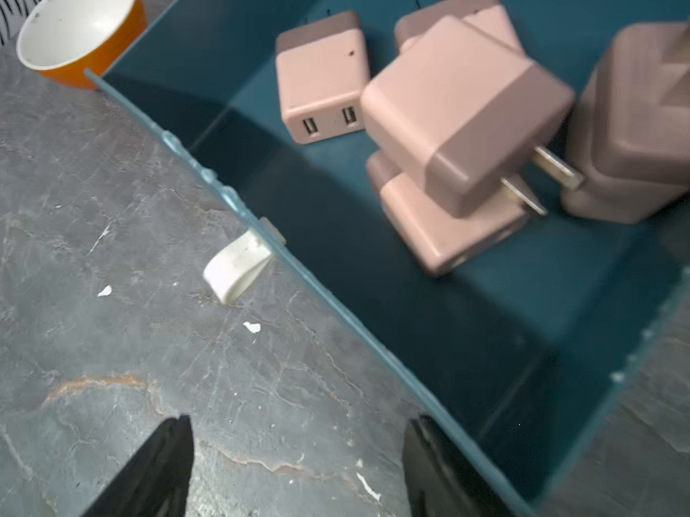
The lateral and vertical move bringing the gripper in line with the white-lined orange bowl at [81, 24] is 0.214m left and 0.085m up.
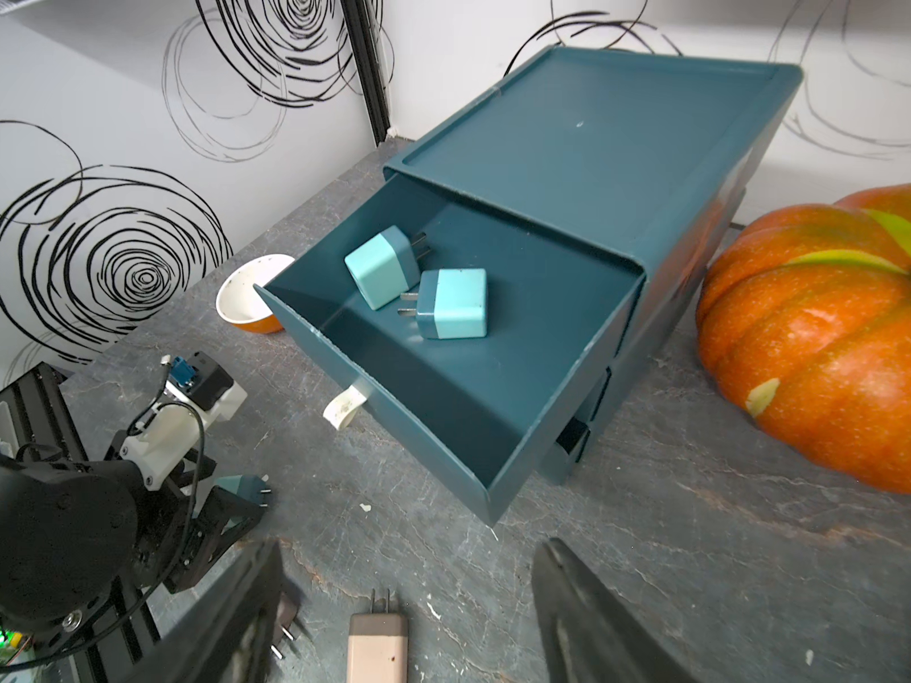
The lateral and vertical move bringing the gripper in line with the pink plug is 0.022m left and 0.218m down.
